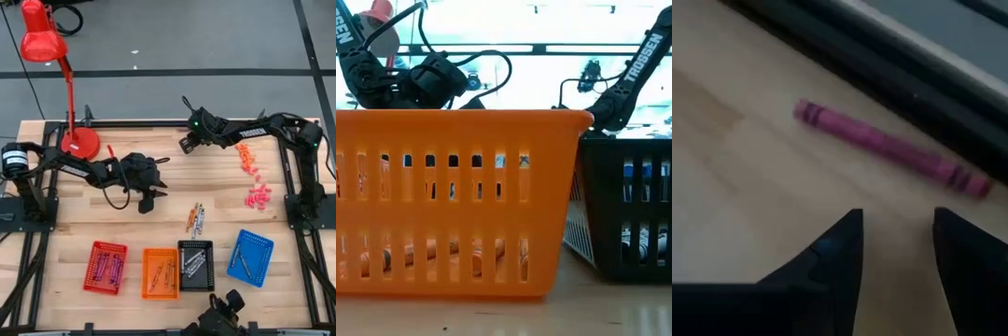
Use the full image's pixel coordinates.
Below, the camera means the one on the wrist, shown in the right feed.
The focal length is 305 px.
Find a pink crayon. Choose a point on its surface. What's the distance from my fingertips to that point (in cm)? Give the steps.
Where the fingertips would meet: at (899, 221), depth ≈ 10.9 cm
Pink crayon: at (891, 148), depth ≈ 12.4 cm
Ahead = object depth - fingertip depth = 12.4 - 10.9 = 1.5 cm
Right of the fingertips ≈ -0.2 cm
Down from the fingertips ≈ -2.7 cm
Distance = √(ahead² + right² + down²) = √(1.5² + (-0.2)² + (-2.7)²) = 3.1 cm
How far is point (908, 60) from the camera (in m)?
0.12
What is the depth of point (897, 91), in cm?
12.3
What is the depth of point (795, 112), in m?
0.13
